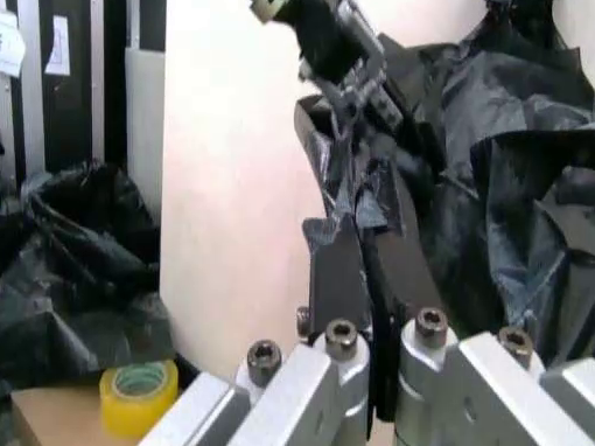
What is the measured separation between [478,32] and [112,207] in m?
0.894

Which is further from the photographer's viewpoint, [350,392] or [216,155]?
[216,155]

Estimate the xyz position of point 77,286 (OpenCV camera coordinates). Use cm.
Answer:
(-45.9, 10.0, 81.4)

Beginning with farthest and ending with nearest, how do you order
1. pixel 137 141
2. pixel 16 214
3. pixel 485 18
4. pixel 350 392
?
pixel 137 141 → pixel 16 214 → pixel 485 18 → pixel 350 392

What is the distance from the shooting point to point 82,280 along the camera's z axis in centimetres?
83.2

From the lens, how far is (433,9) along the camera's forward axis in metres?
0.425

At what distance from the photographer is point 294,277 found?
588 mm

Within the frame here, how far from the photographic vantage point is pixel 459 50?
0.363m

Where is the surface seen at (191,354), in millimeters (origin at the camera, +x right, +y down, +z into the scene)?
(-212, 197, 772)

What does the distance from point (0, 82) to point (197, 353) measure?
2.145 feet

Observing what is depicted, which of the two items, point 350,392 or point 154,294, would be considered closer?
point 350,392

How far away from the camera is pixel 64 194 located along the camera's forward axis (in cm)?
90.2

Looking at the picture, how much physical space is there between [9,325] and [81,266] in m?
0.178

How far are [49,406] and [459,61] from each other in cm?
71.0

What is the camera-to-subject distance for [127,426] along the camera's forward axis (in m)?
0.604

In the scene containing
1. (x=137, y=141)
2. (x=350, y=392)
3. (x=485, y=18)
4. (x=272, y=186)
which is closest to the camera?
(x=350, y=392)

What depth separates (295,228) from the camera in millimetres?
579

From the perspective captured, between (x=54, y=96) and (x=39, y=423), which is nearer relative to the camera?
(x=39, y=423)

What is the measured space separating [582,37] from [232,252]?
53.1cm

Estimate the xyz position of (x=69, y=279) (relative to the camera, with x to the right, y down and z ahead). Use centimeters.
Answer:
(-47.3, 8.8, 80.9)

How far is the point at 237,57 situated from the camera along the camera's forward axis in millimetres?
621

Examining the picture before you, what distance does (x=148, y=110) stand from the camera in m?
1.069

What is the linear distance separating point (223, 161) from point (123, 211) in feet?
1.498
